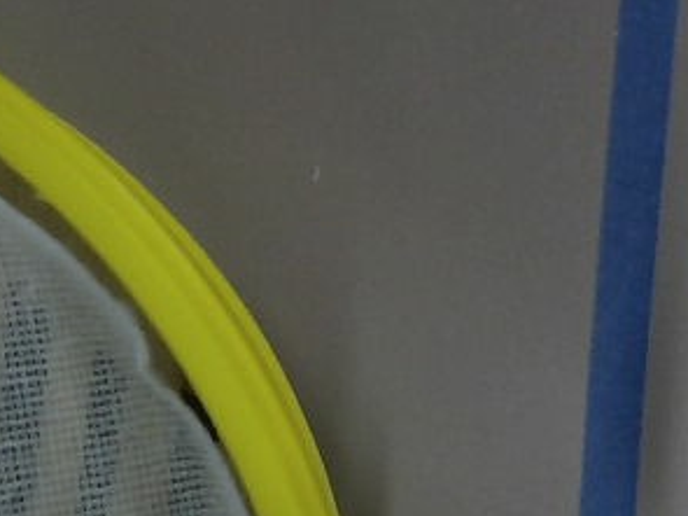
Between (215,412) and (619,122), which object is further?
(619,122)

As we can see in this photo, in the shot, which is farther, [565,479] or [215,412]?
[565,479]

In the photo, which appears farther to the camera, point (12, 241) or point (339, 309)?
point (339, 309)

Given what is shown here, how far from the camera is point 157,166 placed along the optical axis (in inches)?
7.18

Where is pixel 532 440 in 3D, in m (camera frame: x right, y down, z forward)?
(0.033, 0.032, 0.186)

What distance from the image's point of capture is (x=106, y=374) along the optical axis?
161 millimetres

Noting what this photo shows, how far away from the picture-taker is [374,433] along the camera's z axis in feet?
0.605

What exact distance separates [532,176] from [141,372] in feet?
0.245

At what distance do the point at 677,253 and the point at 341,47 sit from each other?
67mm

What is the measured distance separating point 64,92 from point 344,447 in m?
0.077

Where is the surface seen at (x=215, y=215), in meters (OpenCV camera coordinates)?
(-0.022, -0.007, 0.183)

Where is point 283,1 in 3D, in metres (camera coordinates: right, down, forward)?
(-0.010, -0.043, 0.184)

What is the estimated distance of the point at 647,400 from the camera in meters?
0.188

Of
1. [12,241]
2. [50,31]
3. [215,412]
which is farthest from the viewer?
[50,31]

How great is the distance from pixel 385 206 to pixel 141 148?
4.3cm

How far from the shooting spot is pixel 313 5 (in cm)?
18.4

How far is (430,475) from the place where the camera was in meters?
0.185

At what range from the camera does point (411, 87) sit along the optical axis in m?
0.185

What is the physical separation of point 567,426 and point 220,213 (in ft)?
0.230

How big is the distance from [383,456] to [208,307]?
60mm

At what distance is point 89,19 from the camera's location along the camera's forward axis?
0.596ft

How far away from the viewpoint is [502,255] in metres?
0.186

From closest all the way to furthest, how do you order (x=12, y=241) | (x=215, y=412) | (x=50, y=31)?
(x=215, y=412) → (x=12, y=241) → (x=50, y=31)
